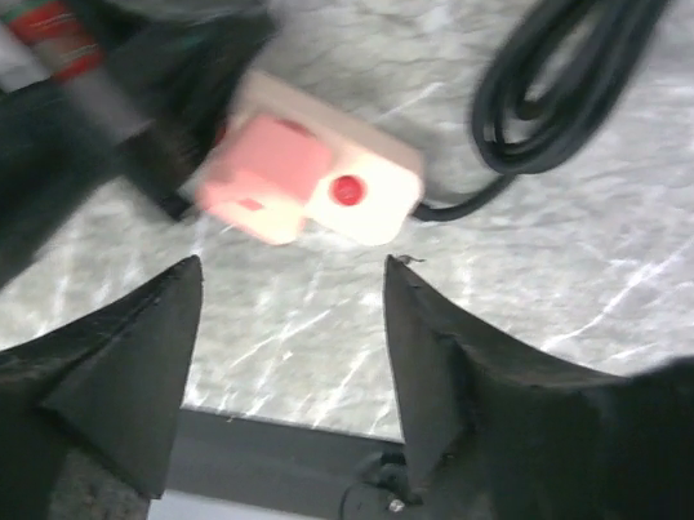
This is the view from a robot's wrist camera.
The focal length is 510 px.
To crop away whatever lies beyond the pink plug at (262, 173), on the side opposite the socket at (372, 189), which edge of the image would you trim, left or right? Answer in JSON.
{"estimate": "left"}

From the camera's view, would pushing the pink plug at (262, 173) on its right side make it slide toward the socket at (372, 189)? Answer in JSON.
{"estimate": "no"}

